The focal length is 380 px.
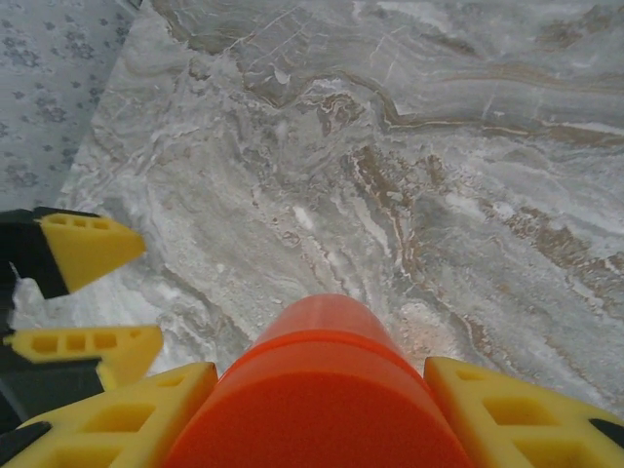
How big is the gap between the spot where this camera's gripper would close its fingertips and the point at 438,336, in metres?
0.252

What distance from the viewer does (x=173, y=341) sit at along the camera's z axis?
43.7 centimetres

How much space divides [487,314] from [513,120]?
168mm

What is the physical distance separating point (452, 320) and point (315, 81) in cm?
29.3

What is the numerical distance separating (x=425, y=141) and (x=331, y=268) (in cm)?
15.0

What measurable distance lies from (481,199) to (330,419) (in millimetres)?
310

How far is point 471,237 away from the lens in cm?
32.3

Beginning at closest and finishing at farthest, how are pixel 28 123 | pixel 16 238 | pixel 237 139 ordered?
1. pixel 16 238
2. pixel 237 139
3. pixel 28 123

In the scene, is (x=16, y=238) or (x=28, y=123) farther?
(x=28, y=123)

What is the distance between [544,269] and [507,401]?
0.874 feet

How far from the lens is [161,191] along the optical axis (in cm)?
50.0

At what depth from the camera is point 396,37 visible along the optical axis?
1.303ft

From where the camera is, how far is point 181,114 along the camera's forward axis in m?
0.515

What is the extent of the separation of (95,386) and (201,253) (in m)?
0.285

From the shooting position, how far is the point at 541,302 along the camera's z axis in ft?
0.954

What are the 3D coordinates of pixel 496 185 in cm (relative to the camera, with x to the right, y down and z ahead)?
(15.6, -4.2, 32.3)

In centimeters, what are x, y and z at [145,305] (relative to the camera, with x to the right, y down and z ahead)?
(-20.7, 8.8, 46.9)

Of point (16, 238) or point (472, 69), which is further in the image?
point (472, 69)

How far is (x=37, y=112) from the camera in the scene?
1.960 feet

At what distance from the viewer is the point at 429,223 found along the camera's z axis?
0.341 meters

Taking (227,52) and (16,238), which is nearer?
(16,238)

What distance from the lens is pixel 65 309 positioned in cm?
53.4

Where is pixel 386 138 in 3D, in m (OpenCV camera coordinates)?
(0.072, -0.095, 0.377)

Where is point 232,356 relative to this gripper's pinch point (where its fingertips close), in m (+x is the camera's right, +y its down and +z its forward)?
(-0.086, 0.093, 0.305)

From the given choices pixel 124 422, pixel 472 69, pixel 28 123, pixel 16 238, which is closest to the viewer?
pixel 124 422

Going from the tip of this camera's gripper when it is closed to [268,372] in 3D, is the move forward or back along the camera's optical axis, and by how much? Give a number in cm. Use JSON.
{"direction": "back", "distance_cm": 3.3}

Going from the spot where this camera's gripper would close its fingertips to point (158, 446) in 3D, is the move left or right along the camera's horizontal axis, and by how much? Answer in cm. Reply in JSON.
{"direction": "left", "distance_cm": 2.8}
